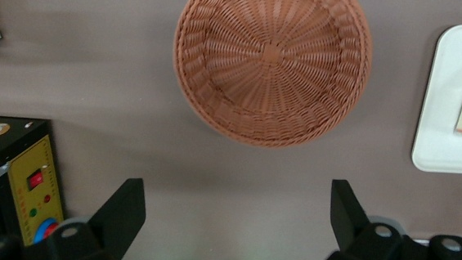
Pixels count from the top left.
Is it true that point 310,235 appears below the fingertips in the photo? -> Yes.
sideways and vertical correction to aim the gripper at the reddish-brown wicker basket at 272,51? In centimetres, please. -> Right by 2.8 cm / up by 4.4 cm.
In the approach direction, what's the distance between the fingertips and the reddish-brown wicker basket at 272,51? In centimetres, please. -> 36.0 cm.
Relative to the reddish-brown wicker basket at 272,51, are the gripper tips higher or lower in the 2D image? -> Lower.
